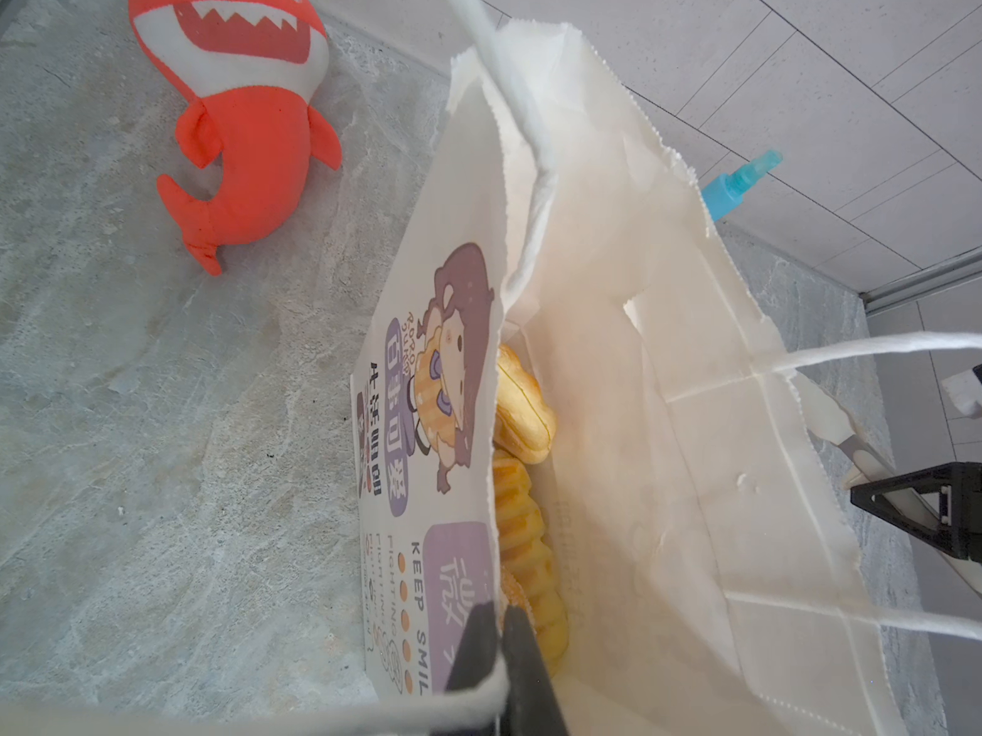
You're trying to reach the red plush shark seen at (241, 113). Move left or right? left
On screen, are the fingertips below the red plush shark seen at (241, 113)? yes
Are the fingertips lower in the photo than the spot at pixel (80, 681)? no
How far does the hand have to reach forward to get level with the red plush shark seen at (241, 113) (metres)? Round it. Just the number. 0.28
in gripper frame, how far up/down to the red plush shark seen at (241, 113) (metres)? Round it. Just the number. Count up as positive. 0.11
